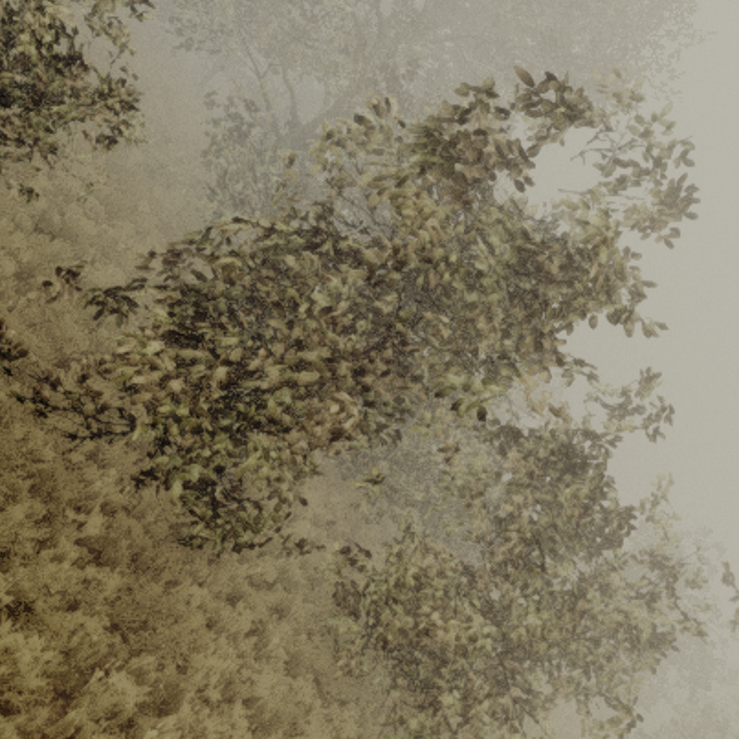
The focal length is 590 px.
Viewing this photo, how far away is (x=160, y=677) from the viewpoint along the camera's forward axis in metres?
6.20

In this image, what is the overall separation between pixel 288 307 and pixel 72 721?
4.21m

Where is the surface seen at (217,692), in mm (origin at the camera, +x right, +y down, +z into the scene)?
(-1604, 3490, 6462)

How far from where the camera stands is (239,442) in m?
6.23

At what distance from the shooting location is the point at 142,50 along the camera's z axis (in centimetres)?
2856

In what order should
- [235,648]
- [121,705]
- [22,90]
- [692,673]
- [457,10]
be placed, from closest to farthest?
[121,705] → [22,90] → [235,648] → [457,10] → [692,673]

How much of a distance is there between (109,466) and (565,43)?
14858 millimetres

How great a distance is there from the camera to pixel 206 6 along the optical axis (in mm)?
16728

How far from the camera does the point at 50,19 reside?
5178mm

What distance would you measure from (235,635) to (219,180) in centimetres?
1202

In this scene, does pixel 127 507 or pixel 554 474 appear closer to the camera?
pixel 554 474

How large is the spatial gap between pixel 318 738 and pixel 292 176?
6571 millimetres

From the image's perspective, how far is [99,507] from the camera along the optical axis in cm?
746

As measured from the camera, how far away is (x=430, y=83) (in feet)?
63.6

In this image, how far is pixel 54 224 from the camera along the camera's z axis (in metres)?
11.0

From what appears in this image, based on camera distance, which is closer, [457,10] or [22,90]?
[22,90]

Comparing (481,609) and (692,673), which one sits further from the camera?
(692,673)

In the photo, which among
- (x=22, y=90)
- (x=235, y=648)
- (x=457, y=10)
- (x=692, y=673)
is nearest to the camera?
(x=22, y=90)

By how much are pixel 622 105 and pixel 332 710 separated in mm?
8604

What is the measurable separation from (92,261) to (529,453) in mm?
9053

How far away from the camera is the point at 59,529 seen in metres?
6.68

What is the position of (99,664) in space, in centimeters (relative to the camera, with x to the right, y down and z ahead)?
(-266, 297, 614)
